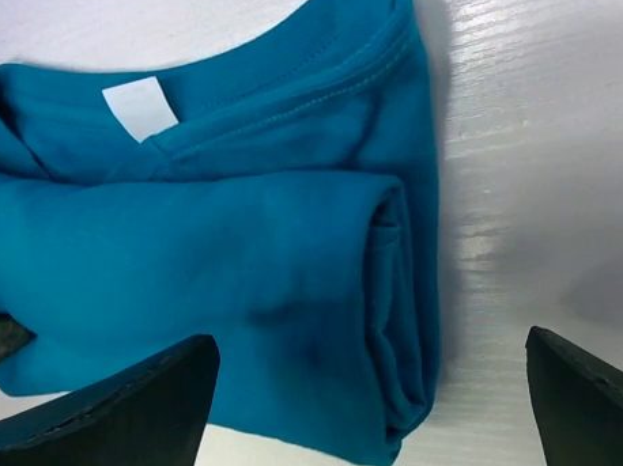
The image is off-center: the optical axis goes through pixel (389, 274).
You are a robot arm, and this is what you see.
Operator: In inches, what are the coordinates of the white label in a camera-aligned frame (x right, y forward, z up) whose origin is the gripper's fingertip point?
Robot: (-3.2, 1.3, 3.1)
